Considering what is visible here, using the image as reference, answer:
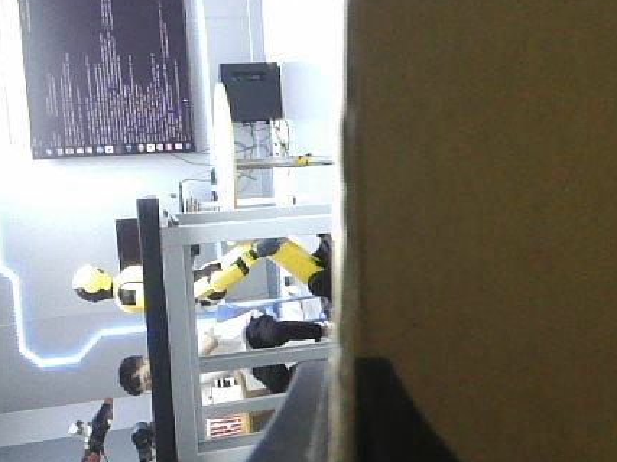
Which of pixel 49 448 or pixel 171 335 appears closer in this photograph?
pixel 171 335

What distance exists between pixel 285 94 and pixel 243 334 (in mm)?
1945

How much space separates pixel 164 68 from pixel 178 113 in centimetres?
33.4

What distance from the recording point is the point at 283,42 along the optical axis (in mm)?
4996

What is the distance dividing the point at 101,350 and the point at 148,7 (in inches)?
101.23

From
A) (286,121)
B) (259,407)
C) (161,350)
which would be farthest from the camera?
(286,121)

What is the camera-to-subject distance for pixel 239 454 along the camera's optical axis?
87.21 inches

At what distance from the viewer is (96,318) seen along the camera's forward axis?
5497 millimetres

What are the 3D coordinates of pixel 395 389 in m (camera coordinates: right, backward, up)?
(0.012, -0.103, -0.023)

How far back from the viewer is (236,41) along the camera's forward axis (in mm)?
5299

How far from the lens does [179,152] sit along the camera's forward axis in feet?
17.612

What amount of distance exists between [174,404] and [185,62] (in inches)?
148.43

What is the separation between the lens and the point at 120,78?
521.3cm

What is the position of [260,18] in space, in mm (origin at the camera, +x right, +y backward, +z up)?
(-350, -5298, 1579)

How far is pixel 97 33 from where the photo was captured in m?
5.125

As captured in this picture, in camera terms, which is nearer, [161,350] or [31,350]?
[161,350]

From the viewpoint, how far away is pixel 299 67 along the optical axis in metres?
4.797

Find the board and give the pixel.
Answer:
[562,204]
